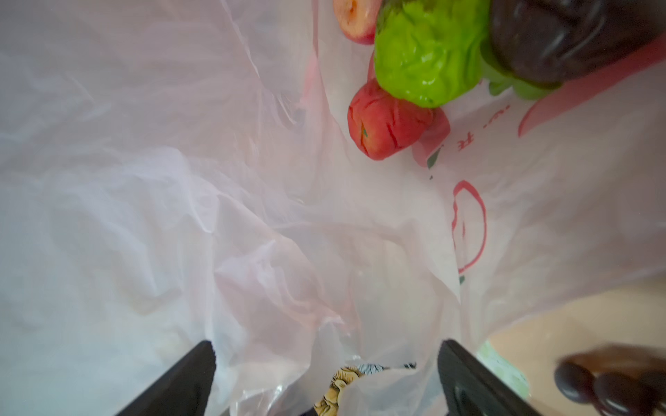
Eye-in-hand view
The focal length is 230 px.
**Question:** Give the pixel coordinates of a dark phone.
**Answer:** There isn't a dark phone in this view.

